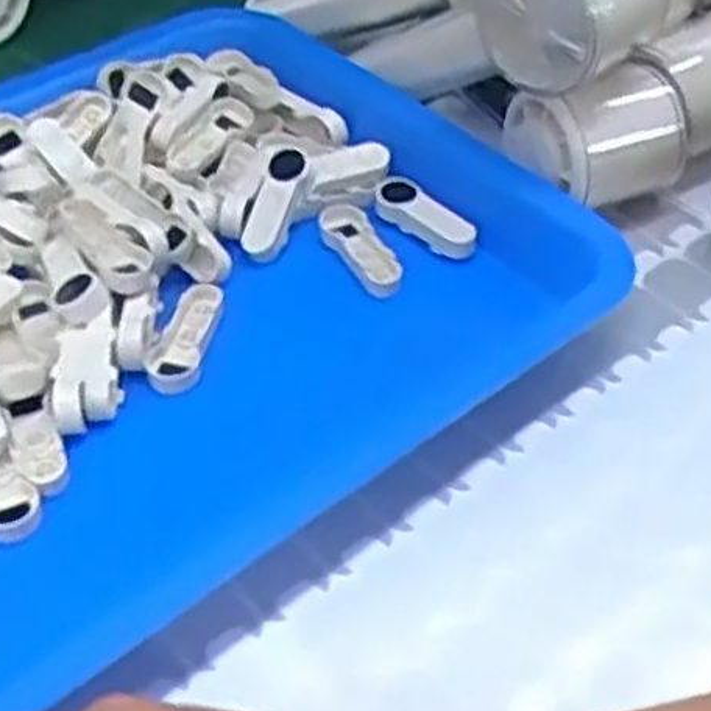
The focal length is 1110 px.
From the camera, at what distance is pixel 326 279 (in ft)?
1.46

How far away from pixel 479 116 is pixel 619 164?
8.1 cm

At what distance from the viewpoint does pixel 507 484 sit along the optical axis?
1.246 ft

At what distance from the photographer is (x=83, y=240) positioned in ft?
1.39

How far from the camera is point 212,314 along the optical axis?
422mm

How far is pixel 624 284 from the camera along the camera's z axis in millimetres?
400

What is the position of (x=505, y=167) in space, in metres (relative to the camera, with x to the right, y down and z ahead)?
(0.060, -0.075, 0.446)

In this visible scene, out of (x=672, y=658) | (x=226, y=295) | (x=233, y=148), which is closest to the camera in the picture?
(x=672, y=658)

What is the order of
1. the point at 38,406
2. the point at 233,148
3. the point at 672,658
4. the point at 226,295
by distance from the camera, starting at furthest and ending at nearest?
the point at 233,148 > the point at 226,295 > the point at 38,406 > the point at 672,658

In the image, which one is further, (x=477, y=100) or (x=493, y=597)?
(x=477, y=100)

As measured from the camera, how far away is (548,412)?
40.1 centimetres

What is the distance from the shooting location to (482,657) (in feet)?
1.12

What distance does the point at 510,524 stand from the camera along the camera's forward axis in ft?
1.22

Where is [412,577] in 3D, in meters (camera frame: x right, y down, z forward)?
(0.018, 0.071, 0.355)

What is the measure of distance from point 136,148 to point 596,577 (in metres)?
0.25

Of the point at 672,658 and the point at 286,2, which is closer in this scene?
the point at 672,658

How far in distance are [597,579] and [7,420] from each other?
0.669ft

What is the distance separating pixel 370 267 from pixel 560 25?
4.57 inches

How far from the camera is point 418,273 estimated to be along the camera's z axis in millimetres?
449

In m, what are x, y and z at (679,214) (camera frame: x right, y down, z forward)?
(0.142, -0.062, 0.485)

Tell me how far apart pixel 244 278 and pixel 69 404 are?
9.4cm

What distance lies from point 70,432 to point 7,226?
95mm

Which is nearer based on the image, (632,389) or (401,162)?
(632,389)
